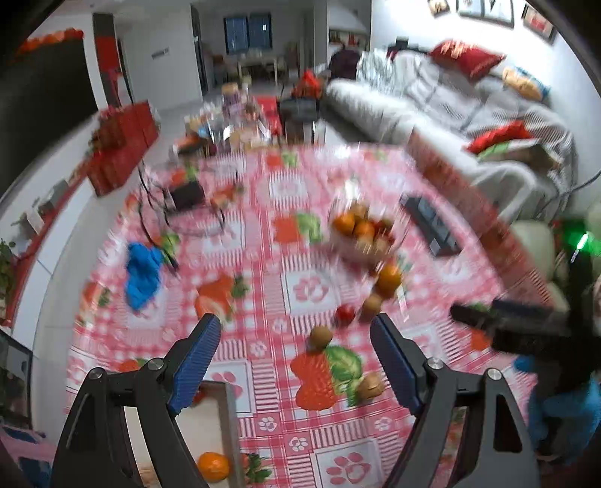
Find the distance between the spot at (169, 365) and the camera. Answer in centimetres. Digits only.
7.2

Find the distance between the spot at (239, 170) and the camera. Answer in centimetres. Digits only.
52.1

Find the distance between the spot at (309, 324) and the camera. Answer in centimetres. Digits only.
28.4

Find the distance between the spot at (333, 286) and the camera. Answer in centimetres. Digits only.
31.8

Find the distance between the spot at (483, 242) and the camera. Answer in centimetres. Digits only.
35.3

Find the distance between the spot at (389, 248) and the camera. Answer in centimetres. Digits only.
31.7

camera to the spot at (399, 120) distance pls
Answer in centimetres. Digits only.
117.1

